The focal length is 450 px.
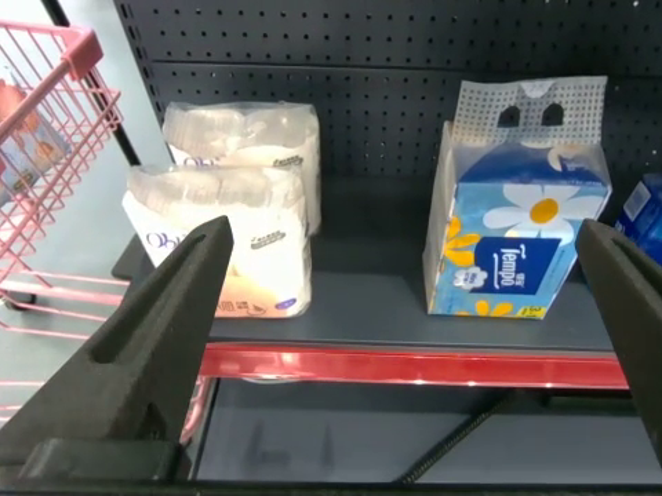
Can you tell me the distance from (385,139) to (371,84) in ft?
0.270

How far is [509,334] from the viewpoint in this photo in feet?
1.605

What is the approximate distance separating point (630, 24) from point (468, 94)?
0.294 meters

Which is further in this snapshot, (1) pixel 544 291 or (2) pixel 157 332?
(1) pixel 544 291

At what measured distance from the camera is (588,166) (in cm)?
36.8

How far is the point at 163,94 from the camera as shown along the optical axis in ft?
1.998

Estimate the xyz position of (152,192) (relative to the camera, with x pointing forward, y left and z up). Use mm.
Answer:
(432, 164, 52)

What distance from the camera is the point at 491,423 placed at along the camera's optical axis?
80.3cm

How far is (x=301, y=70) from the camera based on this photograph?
56.3 centimetres

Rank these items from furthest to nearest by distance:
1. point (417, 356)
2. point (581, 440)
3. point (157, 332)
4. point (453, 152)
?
point (581, 440) → point (417, 356) → point (453, 152) → point (157, 332)

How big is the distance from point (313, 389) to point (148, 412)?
0.822 metres

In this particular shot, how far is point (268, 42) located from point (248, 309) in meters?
0.316

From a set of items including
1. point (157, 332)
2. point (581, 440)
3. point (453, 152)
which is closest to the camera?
point (157, 332)

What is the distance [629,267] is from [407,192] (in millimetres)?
545

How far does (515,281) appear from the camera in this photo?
0.446 metres

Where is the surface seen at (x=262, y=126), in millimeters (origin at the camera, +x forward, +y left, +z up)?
(501, 74, 134)

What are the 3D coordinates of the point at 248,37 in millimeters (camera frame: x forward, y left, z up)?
(542, 96, 250)

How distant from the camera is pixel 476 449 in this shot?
77.9cm

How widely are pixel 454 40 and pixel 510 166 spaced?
230 mm

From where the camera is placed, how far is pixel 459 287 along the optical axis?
0.459 metres

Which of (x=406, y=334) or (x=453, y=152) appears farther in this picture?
(x=406, y=334)

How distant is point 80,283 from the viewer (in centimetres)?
109.1
